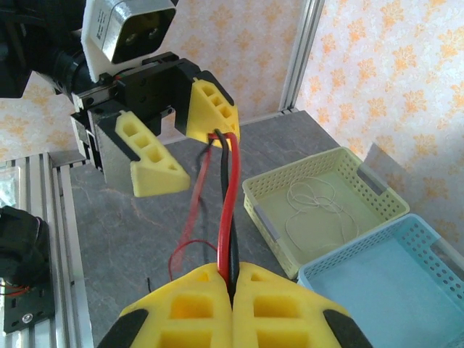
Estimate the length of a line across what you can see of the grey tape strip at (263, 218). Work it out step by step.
Actual span: about 7.5 cm
Edge pixels: (256, 206), (277, 239)
Apparent span = sqrt((277 - 256)^2 + (239 - 206)^2) = 39 px
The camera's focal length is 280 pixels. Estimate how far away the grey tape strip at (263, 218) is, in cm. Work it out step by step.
Depth = focal length * actual span / apparent span = 280 * 7.5 / 39 = 53.8 cm
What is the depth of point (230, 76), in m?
0.800
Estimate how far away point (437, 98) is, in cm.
54.8
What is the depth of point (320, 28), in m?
0.761
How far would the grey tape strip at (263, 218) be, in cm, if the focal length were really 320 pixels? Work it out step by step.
Depth = focal length * actual span / apparent span = 320 * 7.5 / 39 = 61.5 cm
